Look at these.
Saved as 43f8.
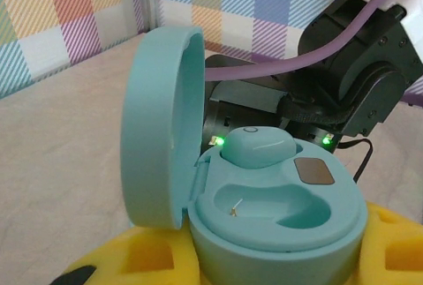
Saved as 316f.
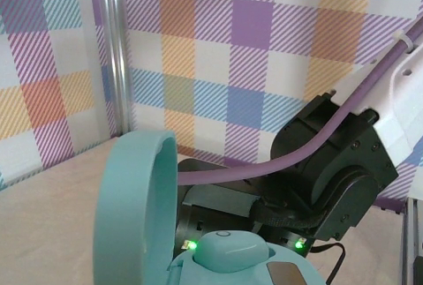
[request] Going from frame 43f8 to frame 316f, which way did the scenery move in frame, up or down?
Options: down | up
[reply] down
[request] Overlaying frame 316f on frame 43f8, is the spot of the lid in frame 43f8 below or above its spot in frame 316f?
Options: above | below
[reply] above
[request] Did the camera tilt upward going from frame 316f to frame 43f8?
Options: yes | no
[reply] no
